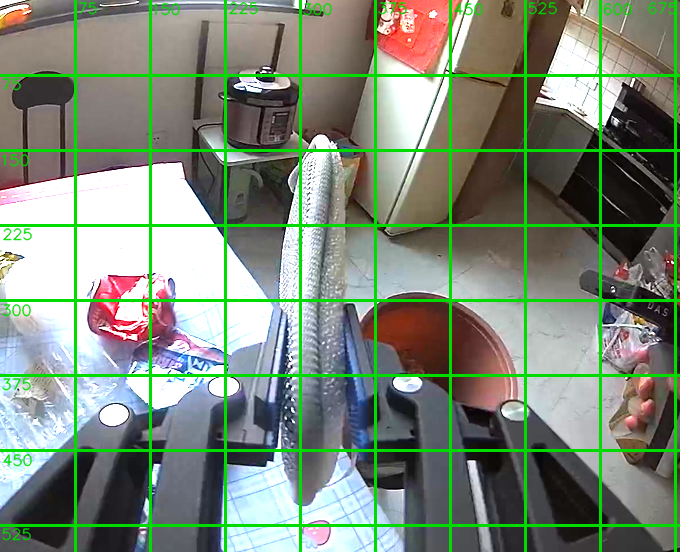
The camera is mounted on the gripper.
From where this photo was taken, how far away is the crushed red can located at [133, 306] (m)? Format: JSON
{"value_m": 0.32}
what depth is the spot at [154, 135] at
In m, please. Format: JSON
{"value_m": 1.25}
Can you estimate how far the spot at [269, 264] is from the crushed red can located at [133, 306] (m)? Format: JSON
{"value_m": 1.13}
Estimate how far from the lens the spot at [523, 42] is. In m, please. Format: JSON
{"value_m": 1.21}
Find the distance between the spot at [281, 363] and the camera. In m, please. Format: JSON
{"value_m": 0.09}
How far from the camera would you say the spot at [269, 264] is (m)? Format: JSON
{"value_m": 1.44}
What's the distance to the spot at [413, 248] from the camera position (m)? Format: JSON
{"value_m": 1.75}
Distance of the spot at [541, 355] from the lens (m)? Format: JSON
{"value_m": 1.47}
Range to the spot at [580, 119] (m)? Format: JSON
{"value_m": 2.24}
